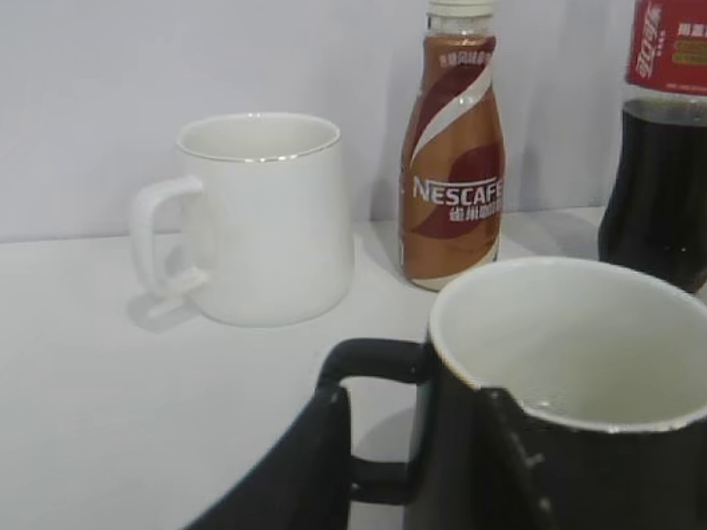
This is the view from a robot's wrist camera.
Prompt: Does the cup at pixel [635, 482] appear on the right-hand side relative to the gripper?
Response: yes

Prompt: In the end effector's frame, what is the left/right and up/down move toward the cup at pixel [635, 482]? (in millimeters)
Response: 49 millimeters to the right, 23 millimeters down

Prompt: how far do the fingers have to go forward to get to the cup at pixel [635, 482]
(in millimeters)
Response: 14 millimeters

